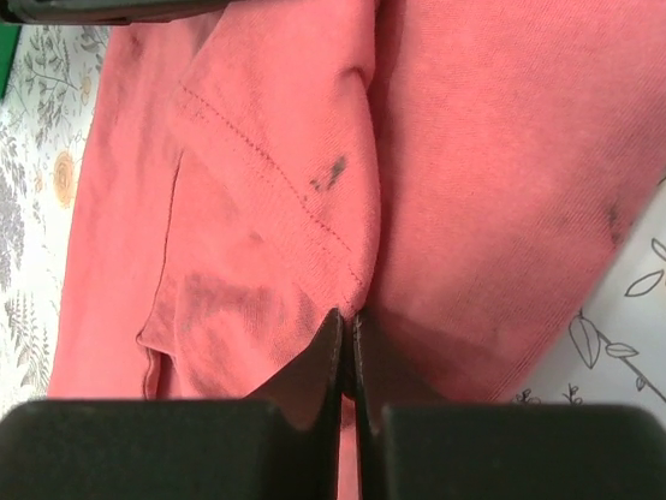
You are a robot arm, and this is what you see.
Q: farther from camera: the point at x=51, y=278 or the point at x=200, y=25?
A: The farther one is the point at x=51, y=278.
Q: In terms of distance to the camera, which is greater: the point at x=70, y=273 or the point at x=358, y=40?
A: That would be the point at x=70, y=273.
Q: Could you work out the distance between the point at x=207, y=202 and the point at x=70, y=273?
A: That's roughly 0.142 m.
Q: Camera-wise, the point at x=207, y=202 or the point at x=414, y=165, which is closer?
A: Pretty sure it's the point at x=414, y=165.
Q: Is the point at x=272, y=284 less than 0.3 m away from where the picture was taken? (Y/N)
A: Y
